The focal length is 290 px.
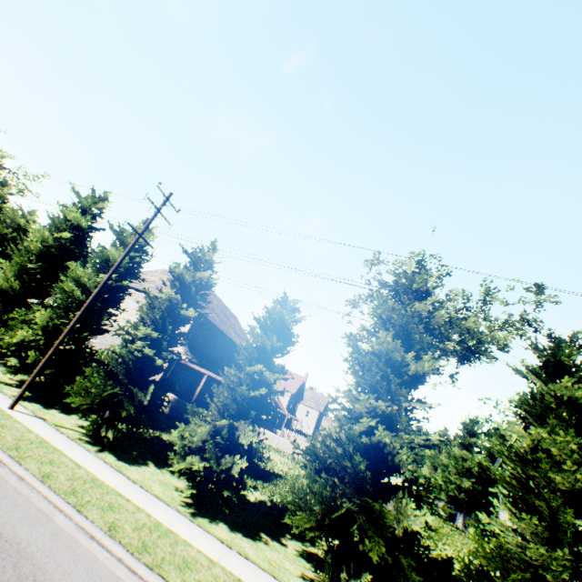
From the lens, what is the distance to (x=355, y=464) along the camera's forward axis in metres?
9.66

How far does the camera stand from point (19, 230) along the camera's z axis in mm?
21344

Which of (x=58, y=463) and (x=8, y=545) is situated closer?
(x=8, y=545)

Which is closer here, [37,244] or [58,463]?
[58,463]

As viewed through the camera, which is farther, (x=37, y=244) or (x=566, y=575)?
(x=37, y=244)

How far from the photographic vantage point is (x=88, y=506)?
762 centimetres

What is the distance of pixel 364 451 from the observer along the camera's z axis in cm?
984

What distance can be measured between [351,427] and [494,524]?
507 cm

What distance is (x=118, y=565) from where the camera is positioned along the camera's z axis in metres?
6.26

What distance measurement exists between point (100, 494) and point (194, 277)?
936cm

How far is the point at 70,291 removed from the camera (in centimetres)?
1526

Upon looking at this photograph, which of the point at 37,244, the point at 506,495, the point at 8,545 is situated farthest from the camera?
the point at 37,244

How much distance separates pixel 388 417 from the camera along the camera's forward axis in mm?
10266

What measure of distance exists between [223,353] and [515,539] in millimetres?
23527

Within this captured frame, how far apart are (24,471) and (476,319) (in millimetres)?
31258

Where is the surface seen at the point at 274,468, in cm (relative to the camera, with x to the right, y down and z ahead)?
(-107, 1125, 1842)

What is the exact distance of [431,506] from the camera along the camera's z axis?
9.51m

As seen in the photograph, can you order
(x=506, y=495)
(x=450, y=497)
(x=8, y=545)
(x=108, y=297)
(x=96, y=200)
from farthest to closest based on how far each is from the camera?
(x=450, y=497)
(x=96, y=200)
(x=108, y=297)
(x=506, y=495)
(x=8, y=545)

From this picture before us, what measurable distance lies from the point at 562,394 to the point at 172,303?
15.6 metres

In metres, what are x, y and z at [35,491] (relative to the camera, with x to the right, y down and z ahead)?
(-6.53, 5.13, 7.45)

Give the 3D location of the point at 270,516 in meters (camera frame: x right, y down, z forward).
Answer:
(-0.89, 9.87, 12.71)

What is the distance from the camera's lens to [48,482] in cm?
785

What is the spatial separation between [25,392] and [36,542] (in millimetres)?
8318
